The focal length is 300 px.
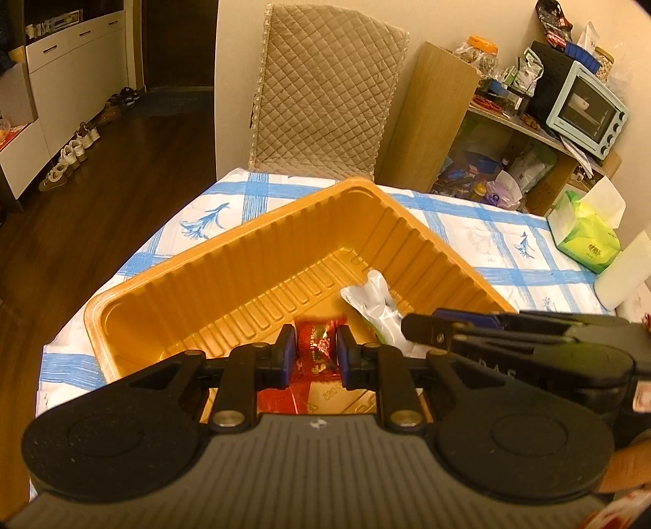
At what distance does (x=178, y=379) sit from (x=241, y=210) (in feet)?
0.90

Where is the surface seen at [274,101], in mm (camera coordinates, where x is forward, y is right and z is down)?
(829, -132, -472)

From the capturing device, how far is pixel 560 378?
76 millimetres

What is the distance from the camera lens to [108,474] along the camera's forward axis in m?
0.04

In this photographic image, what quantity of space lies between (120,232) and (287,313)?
51.33 inches

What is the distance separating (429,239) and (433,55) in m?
0.91

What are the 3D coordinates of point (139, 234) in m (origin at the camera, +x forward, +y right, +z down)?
(1.210, -0.812, -0.105)

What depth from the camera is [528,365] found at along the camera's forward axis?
8.9 cm

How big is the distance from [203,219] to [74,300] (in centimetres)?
109.7

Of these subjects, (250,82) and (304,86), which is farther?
(250,82)

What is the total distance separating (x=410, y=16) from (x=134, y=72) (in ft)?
8.00

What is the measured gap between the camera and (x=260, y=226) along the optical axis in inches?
9.01

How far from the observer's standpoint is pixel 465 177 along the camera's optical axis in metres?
0.93

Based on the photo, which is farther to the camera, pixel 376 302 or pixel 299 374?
pixel 376 302

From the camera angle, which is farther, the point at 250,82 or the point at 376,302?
the point at 250,82

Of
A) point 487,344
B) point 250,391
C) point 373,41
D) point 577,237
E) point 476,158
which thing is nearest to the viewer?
point 250,391

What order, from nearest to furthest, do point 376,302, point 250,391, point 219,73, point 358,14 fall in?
point 250,391 < point 376,302 < point 358,14 < point 219,73

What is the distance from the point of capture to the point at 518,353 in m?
0.10

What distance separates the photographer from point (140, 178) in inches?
57.14

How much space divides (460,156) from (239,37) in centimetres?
91.0

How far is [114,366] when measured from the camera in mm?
139

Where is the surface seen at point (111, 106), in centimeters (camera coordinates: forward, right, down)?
(177.8, -164.3, -120.8)

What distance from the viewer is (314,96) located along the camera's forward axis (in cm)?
83.4
